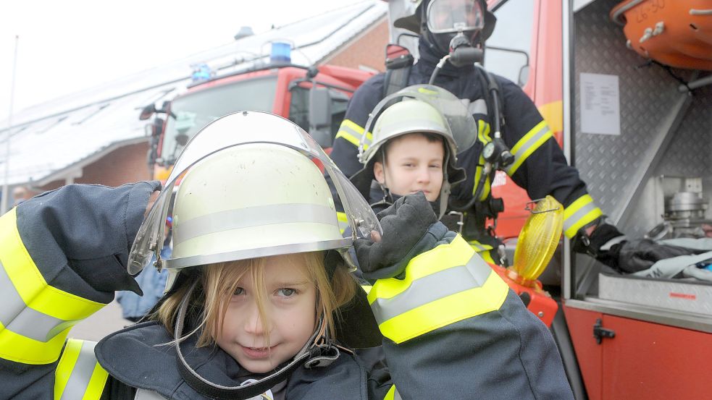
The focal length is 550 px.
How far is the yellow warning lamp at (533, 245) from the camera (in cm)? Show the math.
Endpoints: (554, 198), (520, 284)
Real size ≈ 38.0 cm
Size in the image = √((554 - 520)² + (284 - 198)²) = 92 px
Distance = focal length · real size / size in the image = 550 · 38.0 / 92 = 227.2 cm
